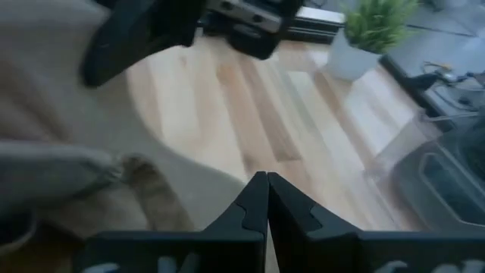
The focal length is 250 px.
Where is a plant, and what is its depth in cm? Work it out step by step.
Pixel: (376, 29)
Endpoints: (345, 26), (405, 26)
Span in pixels = 405 - 345 = 60 px
True span ≈ 9.3 cm
Depth = focal length * true span / span in pixels = 250 * 9.3 / 60 = 38.8 cm
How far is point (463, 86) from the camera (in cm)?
259.5
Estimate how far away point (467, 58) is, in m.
3.052
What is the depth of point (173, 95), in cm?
32.9
